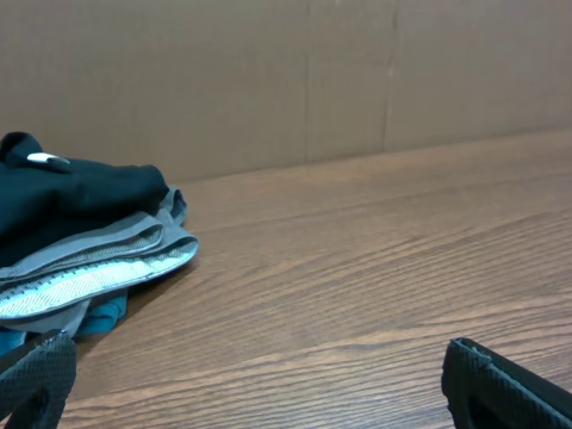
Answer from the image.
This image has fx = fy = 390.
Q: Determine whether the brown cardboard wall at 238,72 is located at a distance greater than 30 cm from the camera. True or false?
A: True.
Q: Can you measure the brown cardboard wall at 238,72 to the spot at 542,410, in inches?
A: Somewhere around 21.9 in.
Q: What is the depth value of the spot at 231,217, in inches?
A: 19.8 in from the camera.
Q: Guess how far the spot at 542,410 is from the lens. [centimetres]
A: The spot at 542,410 sits about 6.6 cm away.
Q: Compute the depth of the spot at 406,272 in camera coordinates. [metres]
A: Looks like 0.397 m.
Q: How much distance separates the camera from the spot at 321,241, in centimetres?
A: That's 45.1 cm.
